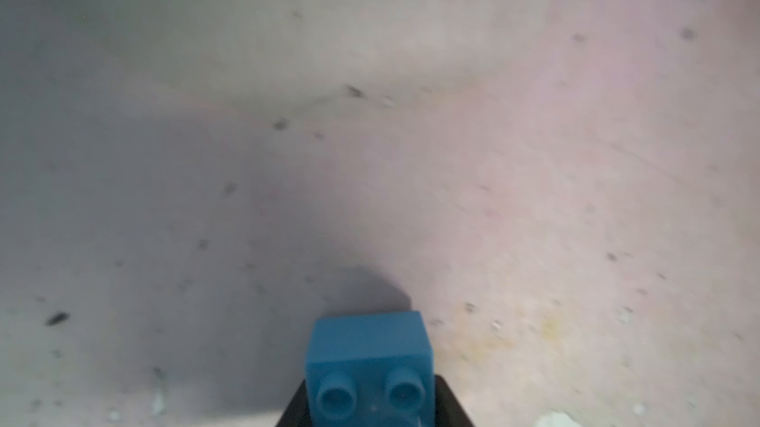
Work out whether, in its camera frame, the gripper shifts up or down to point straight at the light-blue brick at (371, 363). up
